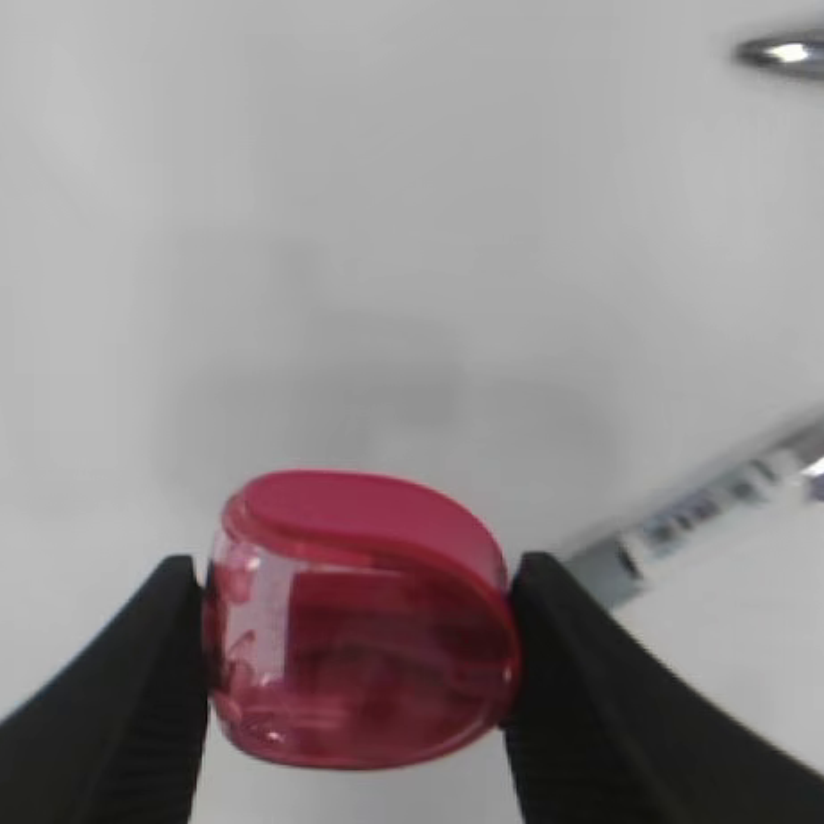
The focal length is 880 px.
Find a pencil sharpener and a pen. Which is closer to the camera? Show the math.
Pencil sharpener: pixel (361, 621), depth ~ 10.9 cm
Pen: pixel (760, 479), depth ~ 16.6 cm
Comparison: 10.9 < 16.6
Closer to the camera: pencil sharpener
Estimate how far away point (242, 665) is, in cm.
11.2
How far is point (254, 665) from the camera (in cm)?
11.2
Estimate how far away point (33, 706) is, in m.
0.082
